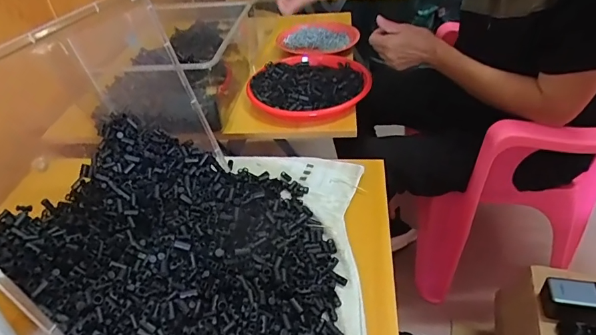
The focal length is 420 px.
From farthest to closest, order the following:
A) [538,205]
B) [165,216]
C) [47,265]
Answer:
1. [538,205]
2. [165,216]
3. [47,265]

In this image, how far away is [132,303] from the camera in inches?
17.19

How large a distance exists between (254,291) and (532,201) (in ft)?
2.16

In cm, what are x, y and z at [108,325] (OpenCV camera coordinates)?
(-19.1, 15.9, 42.3)

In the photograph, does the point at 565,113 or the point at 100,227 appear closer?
the point at 100,227

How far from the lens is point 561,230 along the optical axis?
0.93 m

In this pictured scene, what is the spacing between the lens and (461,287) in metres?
1.03

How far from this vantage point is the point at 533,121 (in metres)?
0.72

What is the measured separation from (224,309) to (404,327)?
641 millimetres

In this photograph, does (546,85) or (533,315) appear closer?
(546,85)

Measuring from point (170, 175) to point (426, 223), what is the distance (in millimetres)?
674

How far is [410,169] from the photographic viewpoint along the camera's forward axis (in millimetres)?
814

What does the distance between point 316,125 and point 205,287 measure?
374 millimetres

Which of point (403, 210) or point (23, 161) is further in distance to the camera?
point (403, 210)

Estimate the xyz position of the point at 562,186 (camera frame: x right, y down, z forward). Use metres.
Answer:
(0.526, 0.038, 0.837)

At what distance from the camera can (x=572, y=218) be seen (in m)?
0.91

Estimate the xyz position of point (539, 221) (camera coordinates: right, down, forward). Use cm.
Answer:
(67.2, 15.1, 116.9)

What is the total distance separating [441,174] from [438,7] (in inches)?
44.40

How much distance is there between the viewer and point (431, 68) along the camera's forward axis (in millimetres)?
775

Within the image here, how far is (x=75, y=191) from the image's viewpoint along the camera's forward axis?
1.824 feet

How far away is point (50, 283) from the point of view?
43.8 centimetres

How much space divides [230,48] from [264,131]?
0.35 metres

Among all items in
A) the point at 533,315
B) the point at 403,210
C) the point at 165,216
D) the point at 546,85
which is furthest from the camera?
the point at 403,210
